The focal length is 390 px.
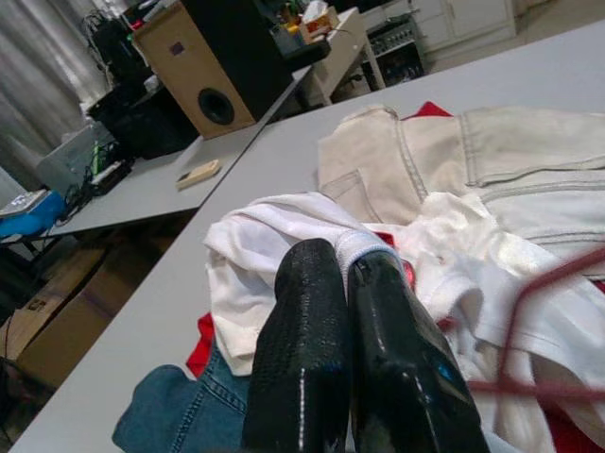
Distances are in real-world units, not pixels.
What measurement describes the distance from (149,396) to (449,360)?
1.163 feet

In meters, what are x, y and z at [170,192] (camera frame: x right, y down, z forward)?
(-0.324, -0.082, 0.922)

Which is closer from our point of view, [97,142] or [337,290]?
[337,290]

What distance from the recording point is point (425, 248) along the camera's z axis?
1.136ft

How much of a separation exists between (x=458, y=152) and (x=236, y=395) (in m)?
0.321

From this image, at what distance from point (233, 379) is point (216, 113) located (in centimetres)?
88.5

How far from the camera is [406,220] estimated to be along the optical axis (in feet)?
1.359

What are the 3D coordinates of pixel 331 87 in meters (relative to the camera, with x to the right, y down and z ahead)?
(0.083, -0.465, 1.281)

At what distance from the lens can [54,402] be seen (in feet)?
1.715

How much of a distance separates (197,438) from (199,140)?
0.976m

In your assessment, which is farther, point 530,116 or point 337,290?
point 530,116

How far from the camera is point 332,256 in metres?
0.087

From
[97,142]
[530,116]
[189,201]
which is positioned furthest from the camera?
[97,142]

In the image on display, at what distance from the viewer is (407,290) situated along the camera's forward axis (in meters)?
0.075

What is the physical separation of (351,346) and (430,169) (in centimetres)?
38.6

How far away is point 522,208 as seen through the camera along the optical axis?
1.037 ft

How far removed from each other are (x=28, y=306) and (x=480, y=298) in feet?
4.583

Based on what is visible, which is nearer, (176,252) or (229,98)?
(176,252)

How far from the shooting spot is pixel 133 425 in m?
0.339

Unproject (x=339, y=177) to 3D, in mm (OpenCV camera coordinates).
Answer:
(46, -68, 532)

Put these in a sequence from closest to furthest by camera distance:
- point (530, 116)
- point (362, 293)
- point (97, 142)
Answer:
point (362, 293)
point (530, 116)
point (97, 142)

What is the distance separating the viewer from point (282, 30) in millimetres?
1224

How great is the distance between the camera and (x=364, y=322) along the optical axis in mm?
67
